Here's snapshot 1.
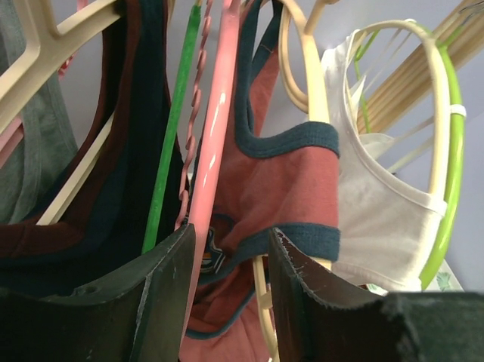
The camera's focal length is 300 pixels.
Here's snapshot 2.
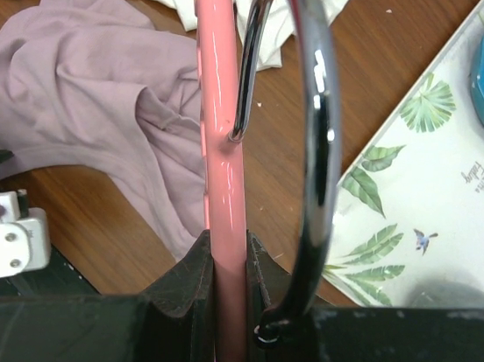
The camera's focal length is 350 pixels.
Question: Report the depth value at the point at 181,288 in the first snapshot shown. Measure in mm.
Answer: Around 112 mm

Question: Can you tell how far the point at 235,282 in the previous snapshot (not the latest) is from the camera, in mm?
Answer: Around 288 mm

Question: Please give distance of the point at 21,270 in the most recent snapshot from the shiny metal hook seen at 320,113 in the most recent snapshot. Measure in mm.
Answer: Around 255 mm

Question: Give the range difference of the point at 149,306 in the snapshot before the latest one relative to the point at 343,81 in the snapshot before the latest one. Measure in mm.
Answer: Around -334 mm

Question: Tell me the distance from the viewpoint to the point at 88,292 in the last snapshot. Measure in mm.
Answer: Around 384 mm

